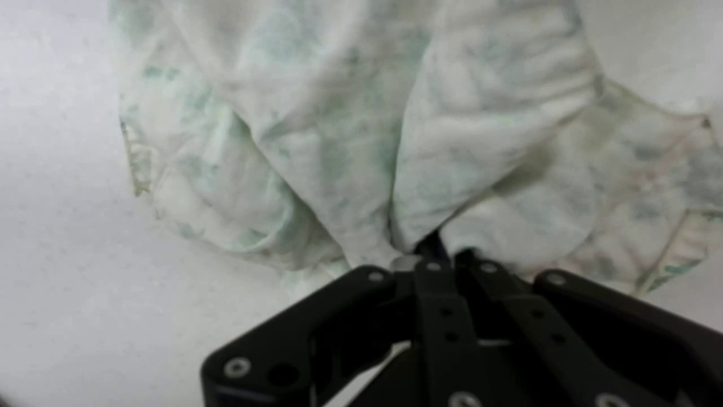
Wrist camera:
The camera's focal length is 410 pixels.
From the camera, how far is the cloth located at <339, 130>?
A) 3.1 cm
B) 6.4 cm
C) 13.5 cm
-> C
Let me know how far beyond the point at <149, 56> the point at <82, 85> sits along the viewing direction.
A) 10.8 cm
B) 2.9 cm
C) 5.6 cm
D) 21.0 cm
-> B
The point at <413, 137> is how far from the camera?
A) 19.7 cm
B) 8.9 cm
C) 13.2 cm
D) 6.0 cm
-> C
